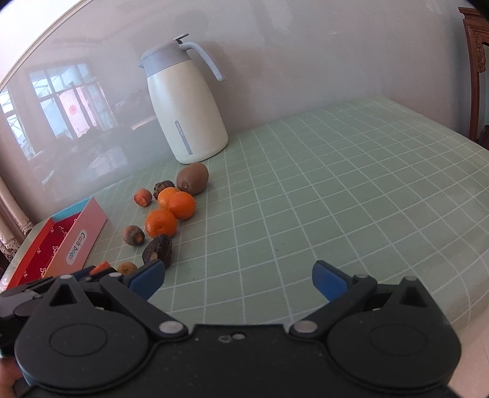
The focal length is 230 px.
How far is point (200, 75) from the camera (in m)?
0.380
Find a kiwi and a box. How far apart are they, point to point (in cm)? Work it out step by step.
Kiwi: pixel (192, 178), depth ≈ 32.5 cm
Box: pixel (60, 249), depth ≈ 25.2 cm
Gap in the image plane ≈ 22.1 cm
Depth gap = 32.5 - 25.2 = 7.3 cm
Straight-line distance = sqrt(gap in the image plane^2 + depth gap^2) = sqrt(22.1^2 + 7.3^2) = 23.3 cm
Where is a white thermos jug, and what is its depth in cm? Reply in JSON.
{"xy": [184, 104], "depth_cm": 37.9}
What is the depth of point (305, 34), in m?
0.399
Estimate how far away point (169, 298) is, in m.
0.205
